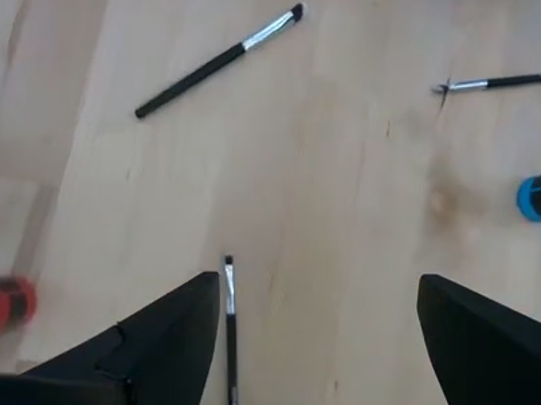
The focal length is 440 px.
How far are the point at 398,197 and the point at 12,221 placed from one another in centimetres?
24.8

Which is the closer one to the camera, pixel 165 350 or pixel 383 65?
pixel 165 350

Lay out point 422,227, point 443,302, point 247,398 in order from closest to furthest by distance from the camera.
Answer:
point 443,302
point 247,398
point 422,227

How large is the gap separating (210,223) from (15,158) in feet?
0.41

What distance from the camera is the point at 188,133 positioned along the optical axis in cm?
28.5

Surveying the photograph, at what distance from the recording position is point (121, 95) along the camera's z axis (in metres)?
0.28

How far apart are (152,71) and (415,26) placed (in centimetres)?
18.8

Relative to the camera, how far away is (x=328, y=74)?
301mm

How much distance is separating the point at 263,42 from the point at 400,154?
0.12 meters

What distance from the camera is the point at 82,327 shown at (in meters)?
0.27

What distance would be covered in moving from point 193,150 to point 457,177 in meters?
0.18

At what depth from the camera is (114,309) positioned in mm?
268

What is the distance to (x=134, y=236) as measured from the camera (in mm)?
274

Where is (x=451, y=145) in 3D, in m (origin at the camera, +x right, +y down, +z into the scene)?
(0.129, -0.040, 0.307)

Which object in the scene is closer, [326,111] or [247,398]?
[247,398]

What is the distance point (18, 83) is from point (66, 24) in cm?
4.9

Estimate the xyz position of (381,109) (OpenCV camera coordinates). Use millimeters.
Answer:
(78, -65, 304)

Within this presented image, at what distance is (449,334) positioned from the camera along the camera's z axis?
88 mm

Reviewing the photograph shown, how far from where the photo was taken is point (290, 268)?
28.4 centimetres

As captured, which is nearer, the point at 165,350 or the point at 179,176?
the point at 165,350

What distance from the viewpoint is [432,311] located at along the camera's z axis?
3.80 inches

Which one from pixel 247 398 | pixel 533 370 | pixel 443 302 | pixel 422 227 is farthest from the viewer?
pixel 422 227

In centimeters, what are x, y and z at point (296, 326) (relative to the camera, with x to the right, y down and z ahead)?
(1.7, 8.1, 28.0)
